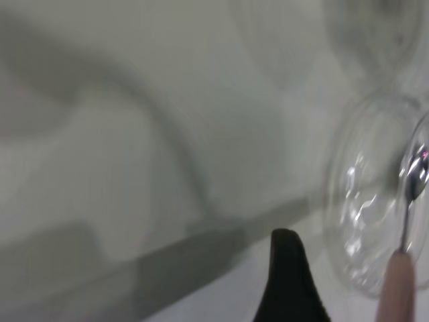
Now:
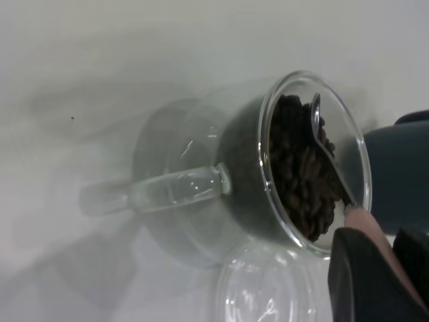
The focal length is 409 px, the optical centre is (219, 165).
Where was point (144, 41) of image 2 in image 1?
out of view
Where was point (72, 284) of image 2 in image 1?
[226, 12]
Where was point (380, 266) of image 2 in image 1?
on the gripper
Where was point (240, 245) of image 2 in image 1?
[392, 95]
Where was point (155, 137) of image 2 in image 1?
out of view
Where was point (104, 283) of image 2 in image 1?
[259, 39]
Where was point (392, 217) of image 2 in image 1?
out of view
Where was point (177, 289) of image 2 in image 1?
[324, 103]
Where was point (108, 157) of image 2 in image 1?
out of view
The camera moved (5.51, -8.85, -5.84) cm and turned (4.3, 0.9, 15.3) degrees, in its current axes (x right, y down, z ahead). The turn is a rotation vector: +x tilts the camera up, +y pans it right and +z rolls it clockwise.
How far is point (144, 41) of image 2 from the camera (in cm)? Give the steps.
In image 1: out of view, so can't triangulate
Depth by eye ≈ 23.8 cm
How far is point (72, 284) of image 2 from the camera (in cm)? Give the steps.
In image 1: (226, 12)
Lens distortion: small
Without the rotation = (226, 12) rotated by (-4.3, -0.9, -15.3) degrees = (184, 50)
Shift in y = 50 − 284 = -234 px
Pixels from centre = 50 − 165 = -115 px
Depth = (focal length × move down − pixels from centre × move ahead) / shift = (409 × (-8.85) − (-115) × (-5.84)) / (-234) = (-3619.65 − 671.6) / (-234) = -4291.25 / (-234) = 18.3 cm
